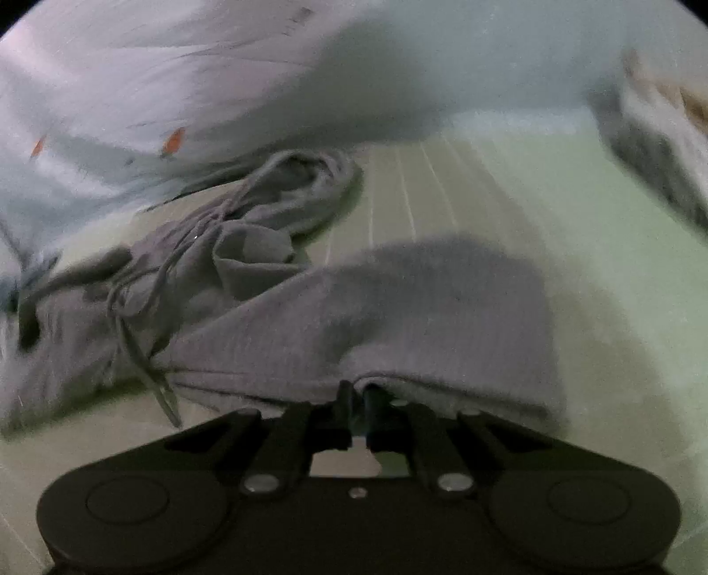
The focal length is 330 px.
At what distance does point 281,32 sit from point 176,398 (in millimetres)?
464

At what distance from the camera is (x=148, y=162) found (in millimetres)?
451

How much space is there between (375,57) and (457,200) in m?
0.23

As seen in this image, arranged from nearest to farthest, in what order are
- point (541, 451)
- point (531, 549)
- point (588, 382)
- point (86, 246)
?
1. point (531, 549)
2. point (541, 451)
3. point (588, 382)
4. point (86, 246)

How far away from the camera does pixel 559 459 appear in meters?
0.06

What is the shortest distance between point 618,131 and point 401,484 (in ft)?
2.13

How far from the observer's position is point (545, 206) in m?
0.31

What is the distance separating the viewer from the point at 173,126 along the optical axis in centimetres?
41.0

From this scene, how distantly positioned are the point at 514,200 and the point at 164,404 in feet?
1.27

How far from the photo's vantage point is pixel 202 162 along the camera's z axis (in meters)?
0.46

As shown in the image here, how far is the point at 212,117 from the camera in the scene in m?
0.41

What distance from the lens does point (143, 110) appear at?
1.269 feet

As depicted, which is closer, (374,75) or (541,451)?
(541,451)

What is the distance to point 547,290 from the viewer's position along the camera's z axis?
0.23 m

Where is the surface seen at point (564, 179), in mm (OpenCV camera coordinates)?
(271, -173, 354)

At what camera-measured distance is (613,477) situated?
46 mm

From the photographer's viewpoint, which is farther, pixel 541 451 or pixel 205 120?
pixel 205 120

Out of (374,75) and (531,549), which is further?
(374,75)

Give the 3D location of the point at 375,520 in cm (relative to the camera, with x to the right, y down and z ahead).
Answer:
(0.2, 3.5, 4.7)

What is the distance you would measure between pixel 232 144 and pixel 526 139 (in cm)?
47.6

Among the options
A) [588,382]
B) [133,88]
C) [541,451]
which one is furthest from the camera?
[133,88]

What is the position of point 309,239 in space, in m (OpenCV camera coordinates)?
(-0.054, -0.072, 0.335)

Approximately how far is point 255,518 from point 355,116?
496mm
